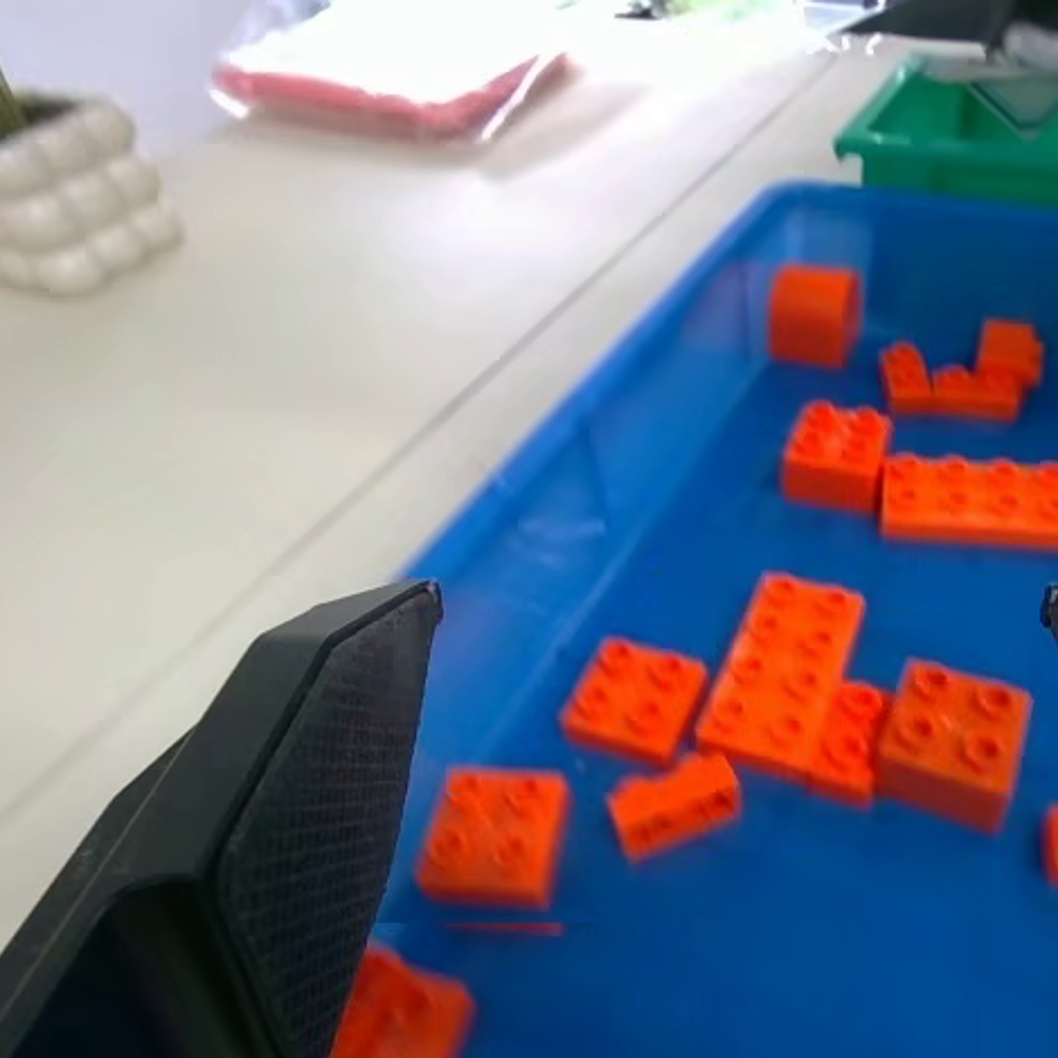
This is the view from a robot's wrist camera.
For the small orange brick at x=658, y=811, the width is 1.7 centimeters.
The picture puts the small orange brick at x=658, y=811 at a depth of 20.4 centimeters.
End to end, the small orange brick at x=658, y=811 spans about 3.0 centimeters.
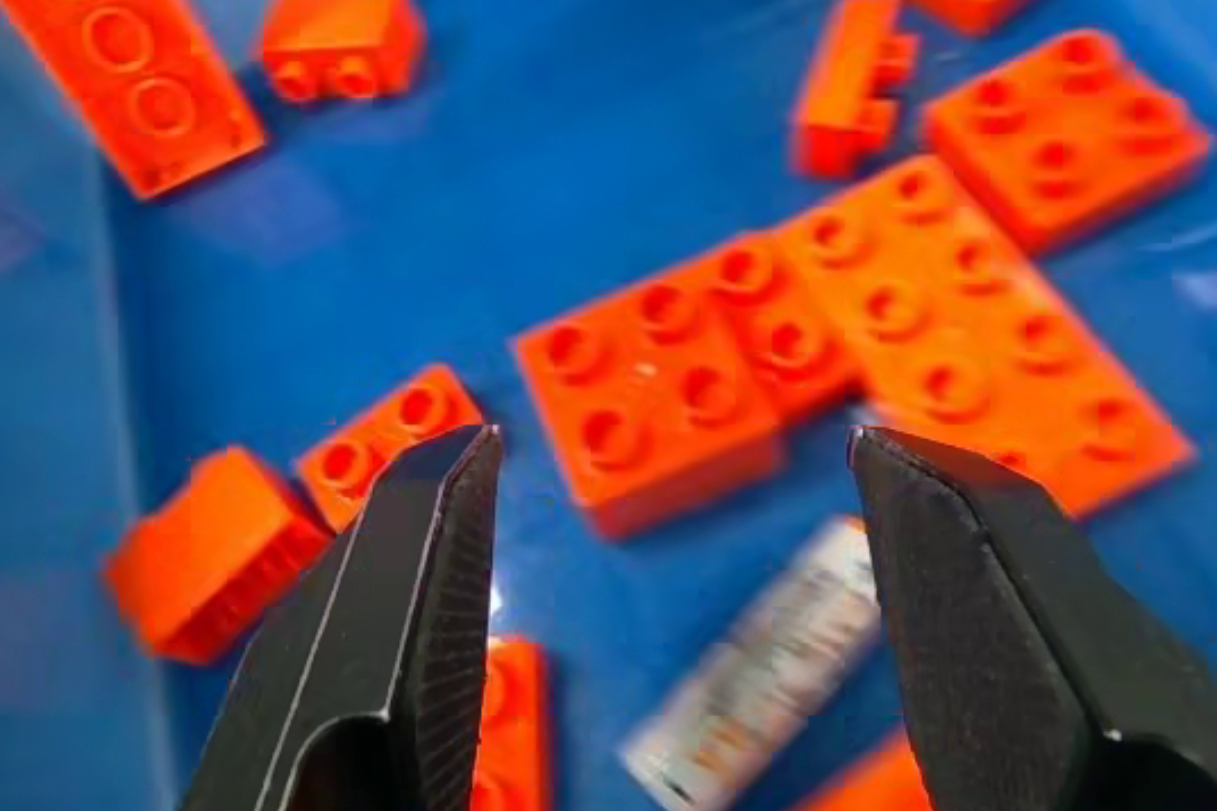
For the orange brick at x=1066, y=139, the width is 3.5 centimeters.
The picture puts the orange brick at x=1066, y=139 at a depth of 14.7 centimeters.
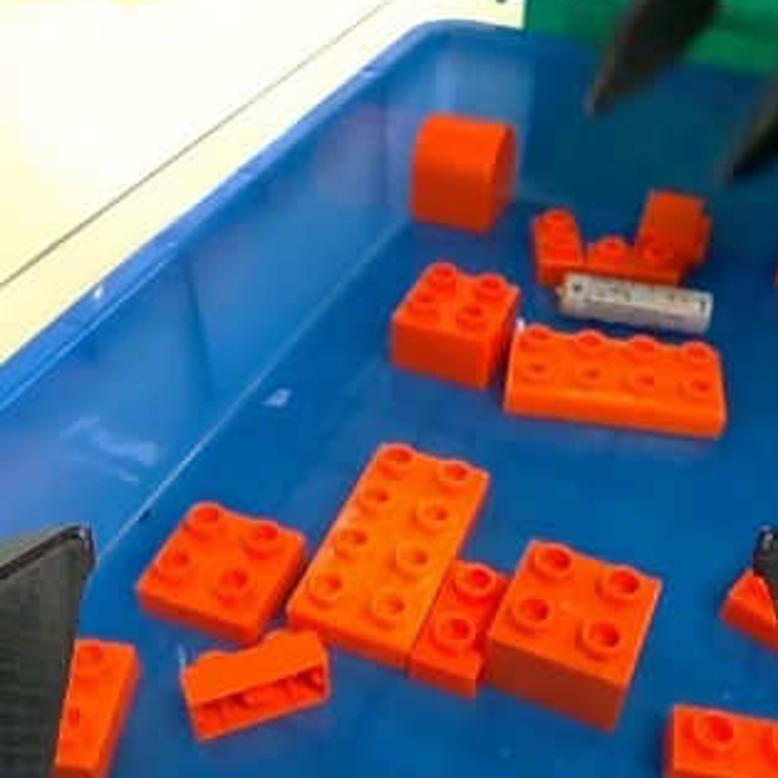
The picture puts the orange brick at x=571, y=628 at a depth of 20.4 centimeters.
